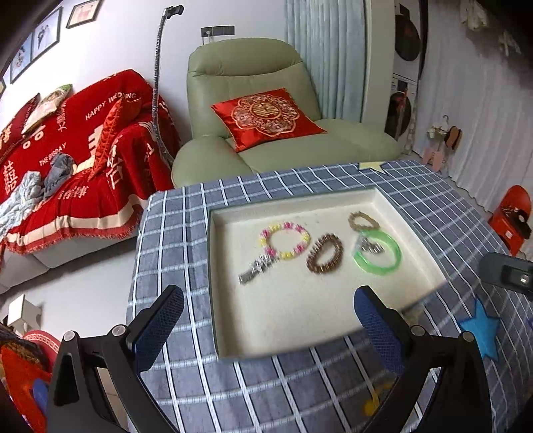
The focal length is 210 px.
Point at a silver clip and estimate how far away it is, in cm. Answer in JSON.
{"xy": [263, 260], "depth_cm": 25.5}
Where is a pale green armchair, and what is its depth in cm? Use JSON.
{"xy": [232, 68], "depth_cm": 88.3}
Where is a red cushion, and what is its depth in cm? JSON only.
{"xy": [256, 119], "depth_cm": 79.9}
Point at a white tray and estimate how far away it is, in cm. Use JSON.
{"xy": [289, 308], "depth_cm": 21.3}
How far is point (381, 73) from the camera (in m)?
0.861
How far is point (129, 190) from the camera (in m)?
0.661
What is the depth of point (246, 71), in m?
0.918
